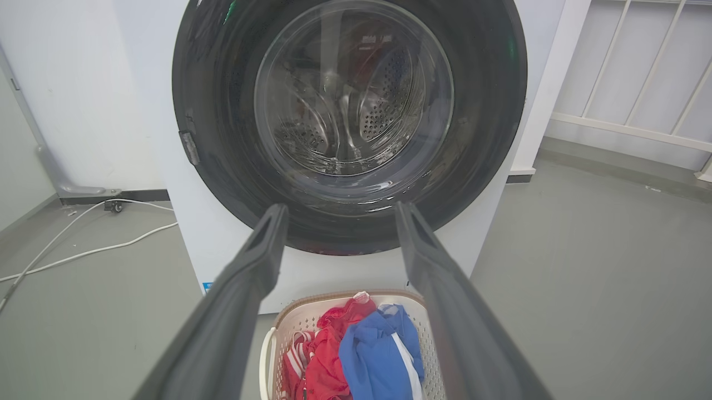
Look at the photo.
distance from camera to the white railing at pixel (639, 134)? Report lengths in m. Roughly 1.468 meters.
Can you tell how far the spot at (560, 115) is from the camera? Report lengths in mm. It's roughly 1606 millimeters from the lens.
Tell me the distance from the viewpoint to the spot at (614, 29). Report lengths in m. Looks like 1.334 meters.
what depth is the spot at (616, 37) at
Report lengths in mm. Roughly 1337 millimeters.
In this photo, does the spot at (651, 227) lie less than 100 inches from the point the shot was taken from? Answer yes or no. Yes.
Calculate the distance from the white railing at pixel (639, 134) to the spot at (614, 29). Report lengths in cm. I get 60.1 centimeters.
